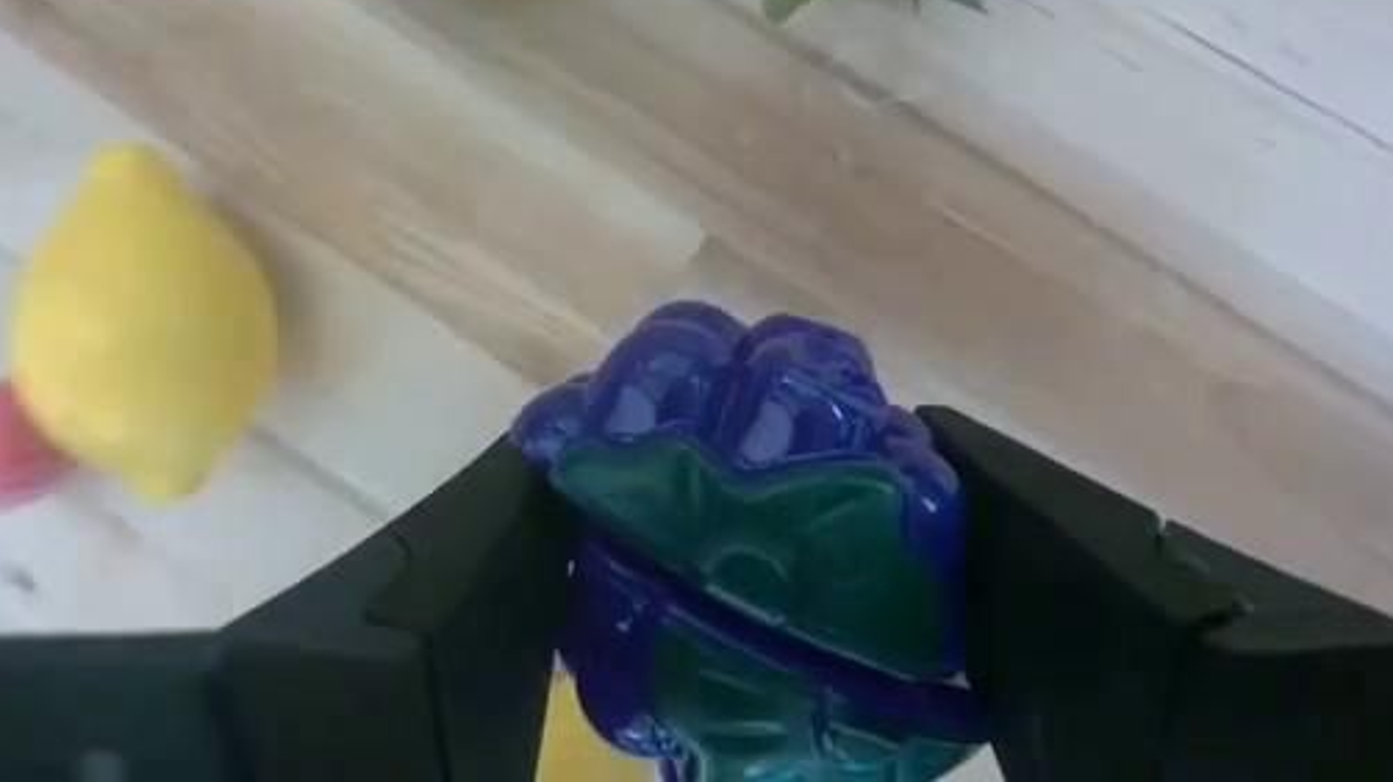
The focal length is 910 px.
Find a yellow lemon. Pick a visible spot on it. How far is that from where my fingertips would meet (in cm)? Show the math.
Where the fingertips would meet: pixel (747, 441), depth: about 10.9 cm
Yellow lemon: pixel (145, 328), depth: about 14.8 cm
Ahead = object depth - fingertip depth = 14.8 - 10.9 = 3.9 cm
Right of the fingertips: about -9.5 cm
Down from the fingertips: about -1.2 cm
Total distance = sqrt(ahead^2 + right^2 + down^2) = sqrt(3.9^2 + (-9.5)^2 + (-1.2)^2) = 10.3 cm
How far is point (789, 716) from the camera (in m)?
0.082
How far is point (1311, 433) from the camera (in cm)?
14.2
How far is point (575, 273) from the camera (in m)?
0.165
